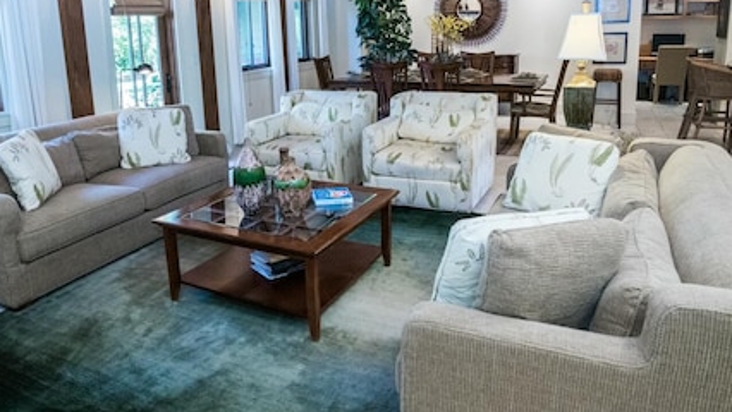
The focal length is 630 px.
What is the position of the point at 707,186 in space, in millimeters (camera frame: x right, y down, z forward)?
(1253, -77, 2439)

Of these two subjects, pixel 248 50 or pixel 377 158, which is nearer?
pixel 377 158

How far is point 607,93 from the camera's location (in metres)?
9.19

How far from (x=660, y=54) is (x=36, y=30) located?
8958mm

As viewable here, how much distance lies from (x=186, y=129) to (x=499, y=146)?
3.57 meters

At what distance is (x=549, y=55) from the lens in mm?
9204

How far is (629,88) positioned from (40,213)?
25.3 feet

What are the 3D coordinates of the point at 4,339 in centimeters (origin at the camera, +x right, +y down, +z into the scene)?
(-172, 63, 294)

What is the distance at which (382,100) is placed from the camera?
7018 millimetres

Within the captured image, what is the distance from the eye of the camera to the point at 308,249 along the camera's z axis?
9.22ft

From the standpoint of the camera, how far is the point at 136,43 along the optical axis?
19.4 feet

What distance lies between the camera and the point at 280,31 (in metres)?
7.90

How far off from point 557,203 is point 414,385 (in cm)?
167

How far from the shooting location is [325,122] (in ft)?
17.7

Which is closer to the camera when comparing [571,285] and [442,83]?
[571,285]

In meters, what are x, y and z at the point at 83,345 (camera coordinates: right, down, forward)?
(-1.30, 0.64, 2.88)

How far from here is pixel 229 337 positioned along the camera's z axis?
295 centimetres

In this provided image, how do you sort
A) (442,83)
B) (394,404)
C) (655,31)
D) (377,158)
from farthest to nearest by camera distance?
(655,31) → (442,83) → (377,158) → (394,404)

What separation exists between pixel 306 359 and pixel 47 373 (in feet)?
3.63

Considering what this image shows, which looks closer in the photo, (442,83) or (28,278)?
(28,278)

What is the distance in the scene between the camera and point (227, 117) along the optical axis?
7.15 meters

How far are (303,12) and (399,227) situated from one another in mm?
5595

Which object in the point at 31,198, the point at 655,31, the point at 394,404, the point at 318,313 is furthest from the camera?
the point at 655,31
